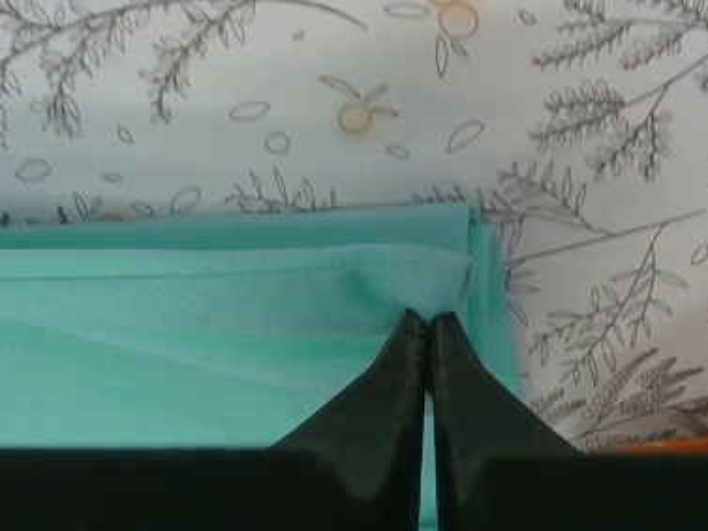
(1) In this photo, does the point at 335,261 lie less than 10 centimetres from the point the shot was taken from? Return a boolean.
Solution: false
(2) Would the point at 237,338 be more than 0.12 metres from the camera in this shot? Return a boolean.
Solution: true
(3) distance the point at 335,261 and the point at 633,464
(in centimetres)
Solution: Looks like 13.4 centimetres.
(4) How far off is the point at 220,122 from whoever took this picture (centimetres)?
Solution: Looks like 20.3 centimetres.
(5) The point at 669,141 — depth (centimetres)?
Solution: It's 18.0 centimetres away.
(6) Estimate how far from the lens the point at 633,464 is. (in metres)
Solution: About 0.033 metres from the camera.
